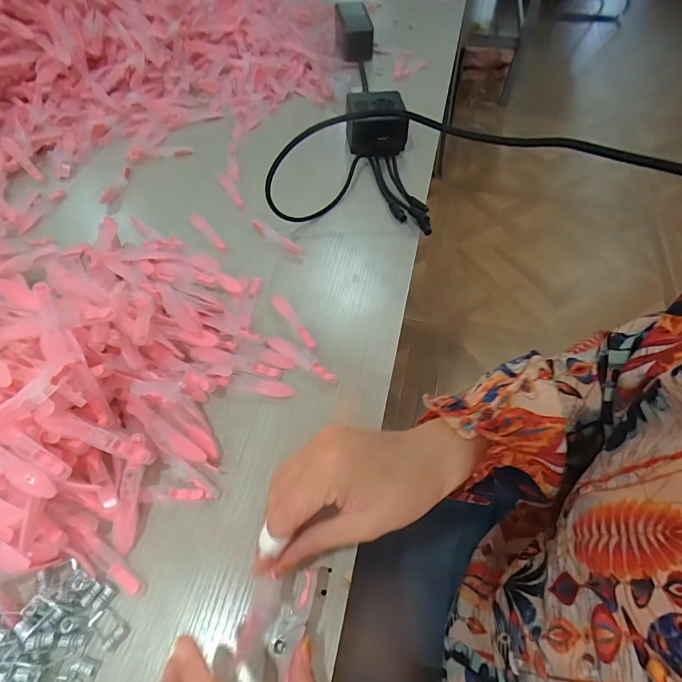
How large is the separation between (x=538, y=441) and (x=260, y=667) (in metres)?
0.225

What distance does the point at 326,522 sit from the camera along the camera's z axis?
0.243 m

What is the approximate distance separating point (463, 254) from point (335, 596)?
1382 mm

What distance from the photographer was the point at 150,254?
0.427m

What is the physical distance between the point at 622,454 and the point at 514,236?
4.751 ft

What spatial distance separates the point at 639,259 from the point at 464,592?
5.040ft

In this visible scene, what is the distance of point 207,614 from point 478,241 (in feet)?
4.883

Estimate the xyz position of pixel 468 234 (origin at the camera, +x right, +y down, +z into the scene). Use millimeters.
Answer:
(478, -399, 1520)

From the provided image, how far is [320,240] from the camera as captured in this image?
1.504 feet

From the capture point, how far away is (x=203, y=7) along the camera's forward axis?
716mm

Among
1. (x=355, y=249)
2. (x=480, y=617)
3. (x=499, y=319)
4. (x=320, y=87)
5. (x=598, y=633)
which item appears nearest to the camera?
(x=598, y=633)

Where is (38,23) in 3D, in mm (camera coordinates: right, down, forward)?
(-437, -459, 587)

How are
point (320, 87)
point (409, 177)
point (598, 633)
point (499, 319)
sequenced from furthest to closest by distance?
point (499, 319)
point (320, 87)
point (409, 177)
point (598, 633)

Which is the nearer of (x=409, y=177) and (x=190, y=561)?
(x=190, y=561)

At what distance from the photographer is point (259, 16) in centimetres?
72.8

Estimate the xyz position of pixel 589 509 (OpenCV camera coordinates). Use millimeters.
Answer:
(149, 101, 244)

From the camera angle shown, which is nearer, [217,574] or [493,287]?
[217,574]

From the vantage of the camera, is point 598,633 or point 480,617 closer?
point 598,633

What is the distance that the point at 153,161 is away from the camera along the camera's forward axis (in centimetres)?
54.2

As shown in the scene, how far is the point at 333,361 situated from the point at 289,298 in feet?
0.276

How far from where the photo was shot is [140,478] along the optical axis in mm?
294

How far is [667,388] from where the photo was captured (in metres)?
0.234

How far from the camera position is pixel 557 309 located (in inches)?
53.76
